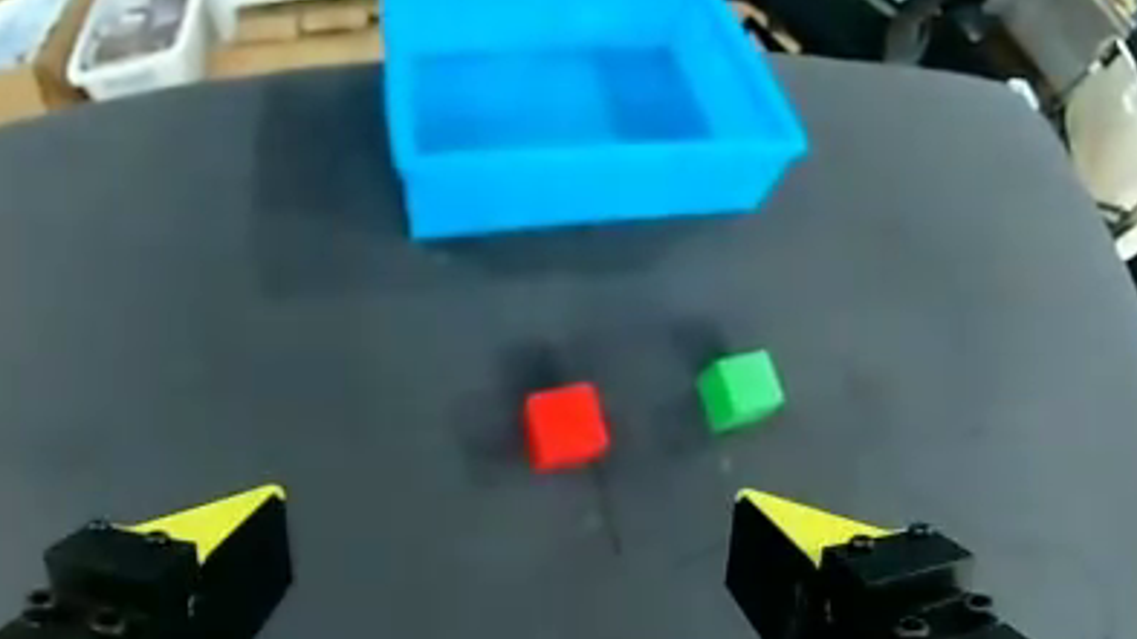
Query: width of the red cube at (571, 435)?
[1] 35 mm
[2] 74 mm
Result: [1] 35 mm
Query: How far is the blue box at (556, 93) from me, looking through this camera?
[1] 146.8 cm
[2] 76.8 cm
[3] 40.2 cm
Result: [3] 40.2 cm
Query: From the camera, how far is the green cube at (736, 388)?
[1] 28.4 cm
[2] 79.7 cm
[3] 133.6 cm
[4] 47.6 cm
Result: [1] 28.4 cm
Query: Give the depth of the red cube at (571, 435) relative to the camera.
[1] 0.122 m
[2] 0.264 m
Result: [2] 0.264 m
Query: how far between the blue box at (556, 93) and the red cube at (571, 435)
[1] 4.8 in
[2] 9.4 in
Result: [2] 9.4 in
